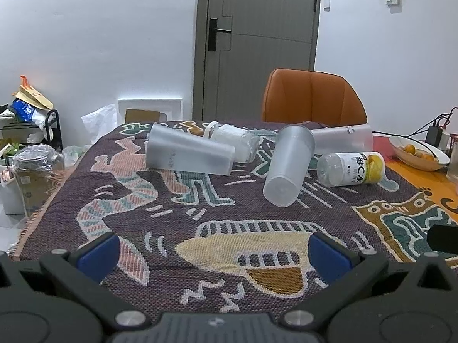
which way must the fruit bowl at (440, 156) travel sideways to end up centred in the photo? left
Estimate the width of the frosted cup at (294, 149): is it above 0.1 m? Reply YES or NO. NO
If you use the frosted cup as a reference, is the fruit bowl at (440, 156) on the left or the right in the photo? right
